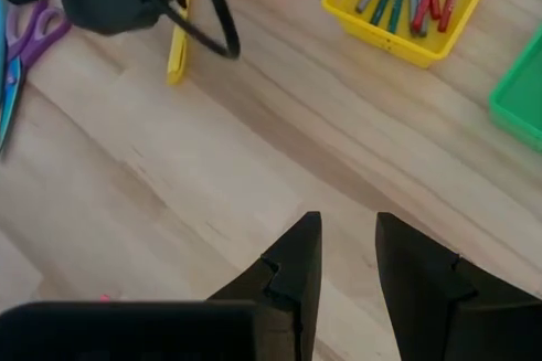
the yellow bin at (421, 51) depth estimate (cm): 27.9
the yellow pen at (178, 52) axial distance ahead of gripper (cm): 28.8
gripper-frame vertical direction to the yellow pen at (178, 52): up
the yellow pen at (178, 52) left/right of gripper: left
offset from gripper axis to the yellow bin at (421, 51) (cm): right 7.0, then up 4.0
